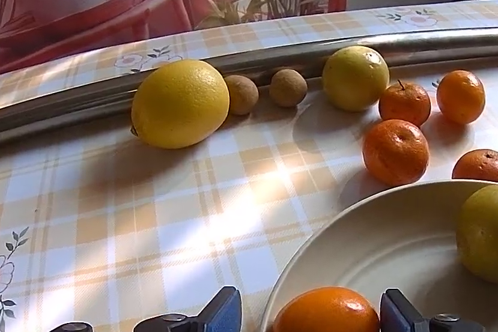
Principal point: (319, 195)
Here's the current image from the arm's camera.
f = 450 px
Using the camera axes x right, y down, z forward, what are the x, y, z coordinates of the large lemon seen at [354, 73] in cm?
(3.1, -7.9, 29.3)
